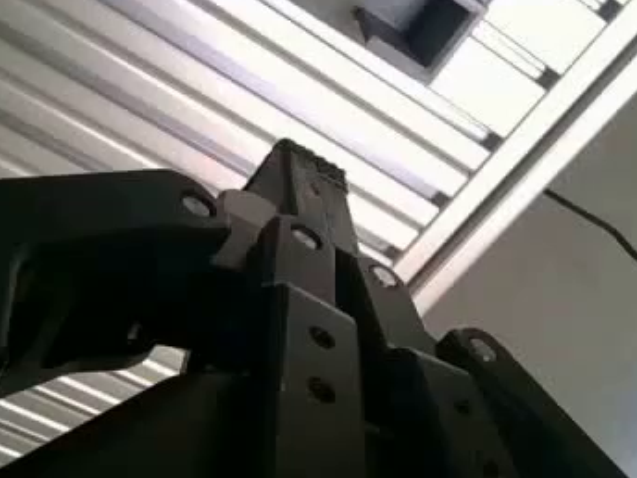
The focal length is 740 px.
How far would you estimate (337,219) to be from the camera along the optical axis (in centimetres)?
13.5

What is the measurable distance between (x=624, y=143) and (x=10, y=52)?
1227mm

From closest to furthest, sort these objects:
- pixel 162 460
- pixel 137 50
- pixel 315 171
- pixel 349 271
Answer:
pixel 162 460 < pixel 349 271 < pixel 315 171 < pixel 137 50

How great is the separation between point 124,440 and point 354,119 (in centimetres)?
29.8

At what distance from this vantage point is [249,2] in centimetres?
32.1

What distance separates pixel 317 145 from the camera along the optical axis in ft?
1.194

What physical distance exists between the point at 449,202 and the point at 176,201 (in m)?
0.295

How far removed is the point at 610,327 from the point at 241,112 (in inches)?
56.14

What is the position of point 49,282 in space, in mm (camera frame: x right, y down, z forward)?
(-34, 5, 90)

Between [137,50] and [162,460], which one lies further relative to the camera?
[137,50]

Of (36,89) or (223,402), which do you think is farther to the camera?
(36,89)

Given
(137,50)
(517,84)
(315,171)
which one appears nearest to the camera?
(315,171)

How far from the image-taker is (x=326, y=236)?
123 millimetres

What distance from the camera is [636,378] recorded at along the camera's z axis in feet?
5.558

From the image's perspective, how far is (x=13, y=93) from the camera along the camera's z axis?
33.6 centimetres

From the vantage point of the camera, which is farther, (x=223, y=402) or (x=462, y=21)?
(x=462, y=21)

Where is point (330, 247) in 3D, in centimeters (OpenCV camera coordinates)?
(0.2, 0.1, 12.0)

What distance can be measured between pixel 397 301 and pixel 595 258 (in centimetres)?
146.6

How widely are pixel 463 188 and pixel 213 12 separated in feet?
0.508

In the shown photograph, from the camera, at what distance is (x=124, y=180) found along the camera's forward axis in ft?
0.340

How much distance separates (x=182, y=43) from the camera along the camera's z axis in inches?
13.02

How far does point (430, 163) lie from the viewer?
1.226ft

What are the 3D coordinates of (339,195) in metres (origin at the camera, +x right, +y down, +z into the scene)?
(0.004, -0.009, 0.146)
